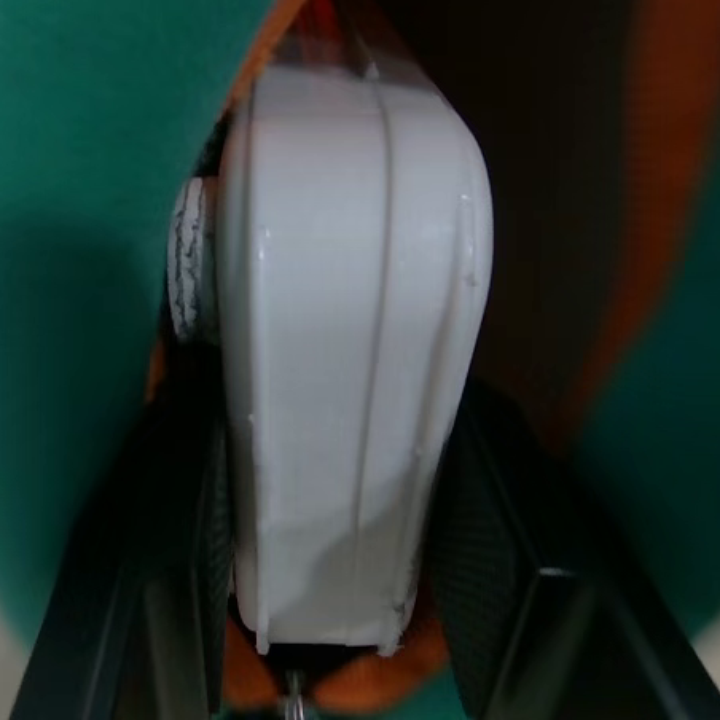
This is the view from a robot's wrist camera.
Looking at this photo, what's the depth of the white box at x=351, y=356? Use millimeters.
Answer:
Depth: 65 mm.
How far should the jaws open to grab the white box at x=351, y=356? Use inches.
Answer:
I'd estimate 1 in.
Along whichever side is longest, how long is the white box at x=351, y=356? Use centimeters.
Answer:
Probably 8 cm.
